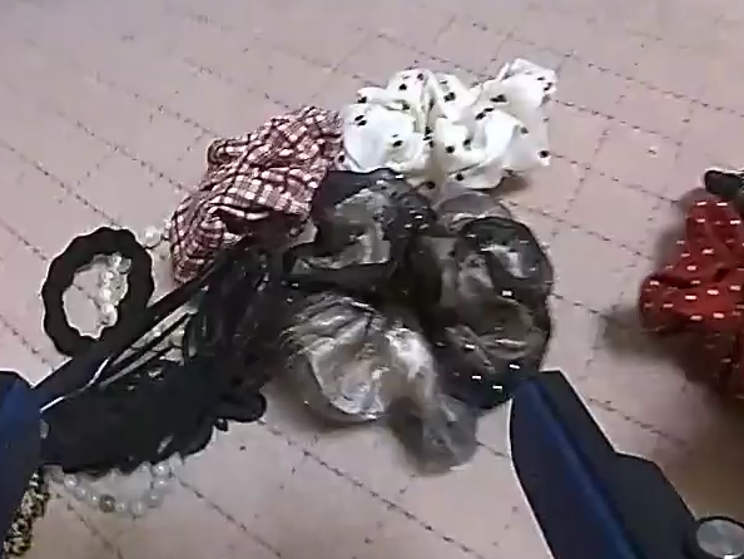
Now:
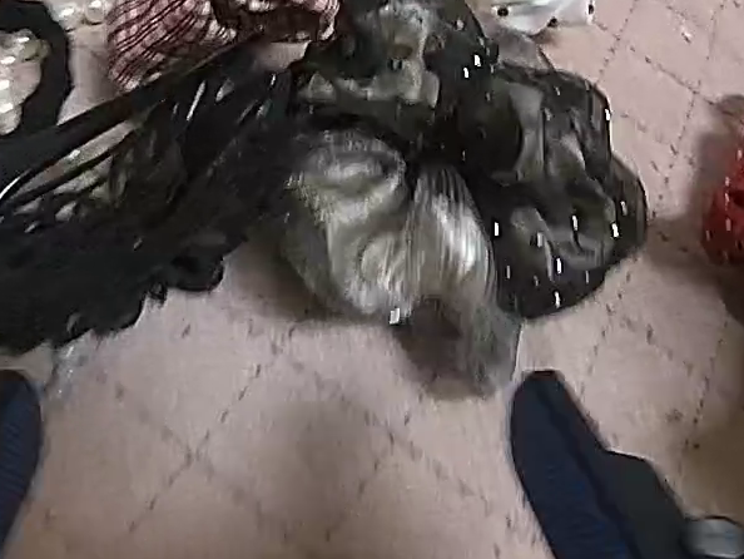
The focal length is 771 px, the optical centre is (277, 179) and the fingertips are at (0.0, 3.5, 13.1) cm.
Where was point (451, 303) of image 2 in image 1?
[413, 401]
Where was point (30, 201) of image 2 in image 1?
[126, 366]
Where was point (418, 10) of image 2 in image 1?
[373, 196]
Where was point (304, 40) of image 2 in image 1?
[294, 232]
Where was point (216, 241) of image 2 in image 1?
[251, 380]
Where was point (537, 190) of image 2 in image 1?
[459, 312]
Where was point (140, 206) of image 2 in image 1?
[199, 360]
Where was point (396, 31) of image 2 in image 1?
[353, 216]
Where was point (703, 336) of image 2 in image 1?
[659, 399]
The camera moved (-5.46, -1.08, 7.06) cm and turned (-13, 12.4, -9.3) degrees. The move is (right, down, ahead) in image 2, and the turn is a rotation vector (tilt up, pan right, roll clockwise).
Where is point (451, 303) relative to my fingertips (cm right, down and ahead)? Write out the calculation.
Same point in image 1: (413, 401)
Lens distortion: small
Without the rotation = (413, 401) rotated by (13, -12.4, 9.3) degrees = (221, 224)
Parallax in x = 221 - 451 = -230 px
Pixels from centre = 221 - 277 = -56 px
Depth = (focal length * move right - pixels from centre * move ahead) / parallax = (771 * (-5.46) - (-56) * 7.06) / (-230) = (-4209.66 - (-395.36)) / (-230) = -3814.3 / (-230) = 16.6 cm
Right of the camera = (x - centre x) * depth / focal length = (451 - 277) * 16.6 / 771 = 3.7 cm
Down from the camera = (y - centre y) * depth / focal length = (303 - 179) * 16.6 / 771 = 2.7 cm
Offset = (right, down, depth) - fingertips = (3.7, 2.7, 16.6) - (0.0, 3.5, 13.1) = (3.7, -0.8, 3.5) cm
Would closing now pinch that exact spot? no
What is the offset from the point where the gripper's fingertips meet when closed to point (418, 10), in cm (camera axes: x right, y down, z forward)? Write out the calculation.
Same point in image 1: (373, 196)
Lens distortion: small
Without the rotation = (373, 196) rotated by (13, -12.4, 9.3) degrees = (216, 21)
Parallax in x = 216 - 418 = -202 px
Pixels from centre = 216 - 277 = -61 px
Depth = (focal length * move right - pixels from centre * move ahead) / parallax = (771 * (-5.46) - (-61) * 7.06) / (-202) = (-4209.66 - (-430.66)) / (-202) = -3779 / (-202) = 18.7 cm
Right of the camera = (x - centre x) * depth / focal length = (418 - 277) * 18.7 / 771 = 3.4 cm
Down from the camera = (y - centre y) * depth / focal length = (10 - 179) * 18.7 / 771 = -4.1 cm
Offset = (right, down, depth) - fingertips = (3.4, -4.1, 18.7) - (0.0, 3.5, 13.1) = (3.4, -7.6, 5.6) cm
Would closing now pinch that exact spot? no
